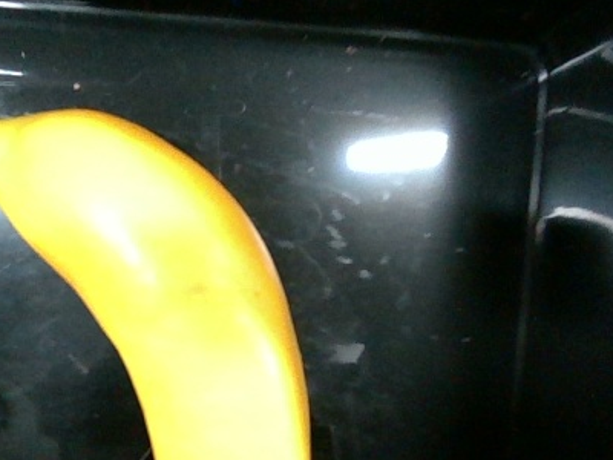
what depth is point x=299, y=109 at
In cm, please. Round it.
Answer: The camera is 16 cm from point x=299, y=109.
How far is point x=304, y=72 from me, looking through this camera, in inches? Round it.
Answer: Looks like 6 in.
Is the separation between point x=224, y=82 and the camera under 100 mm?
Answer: Nope
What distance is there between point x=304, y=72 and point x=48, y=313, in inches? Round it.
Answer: It's about 4 in.
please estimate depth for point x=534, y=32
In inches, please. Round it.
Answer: The depth is 6 in.
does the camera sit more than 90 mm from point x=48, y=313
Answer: Yep
